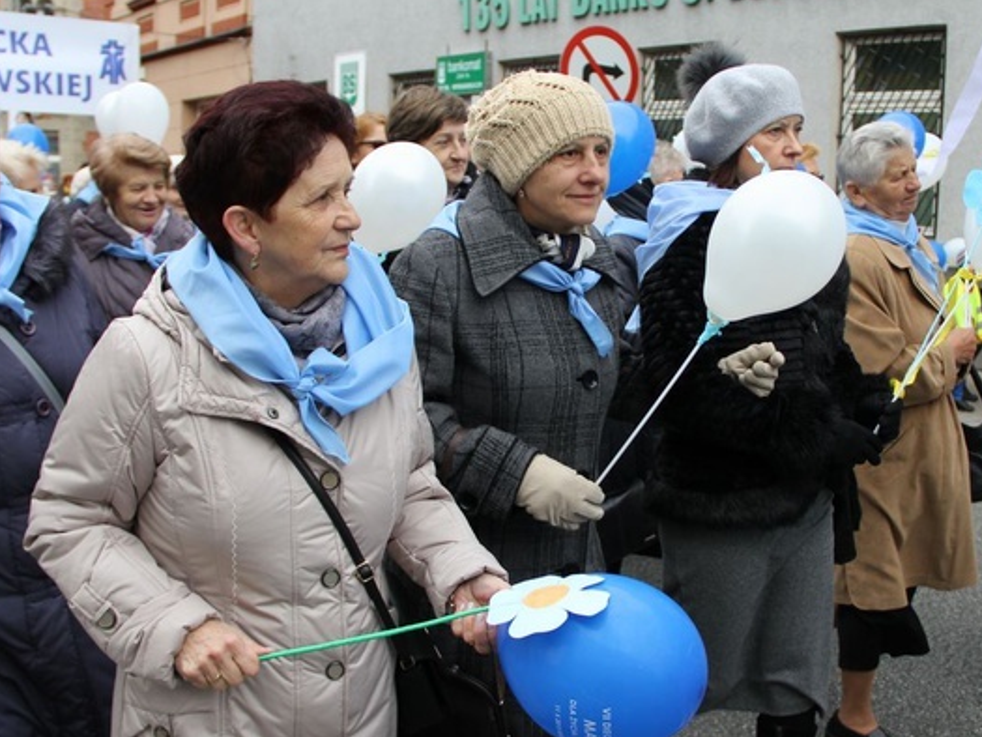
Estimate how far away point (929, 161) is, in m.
5.643
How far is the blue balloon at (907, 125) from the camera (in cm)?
579.3
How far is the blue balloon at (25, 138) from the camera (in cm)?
860.9
